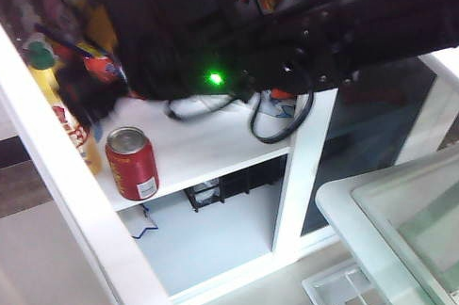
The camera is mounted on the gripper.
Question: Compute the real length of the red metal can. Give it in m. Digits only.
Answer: 0.119

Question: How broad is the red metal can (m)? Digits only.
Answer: 0.066

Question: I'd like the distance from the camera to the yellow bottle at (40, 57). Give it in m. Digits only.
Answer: 0.548

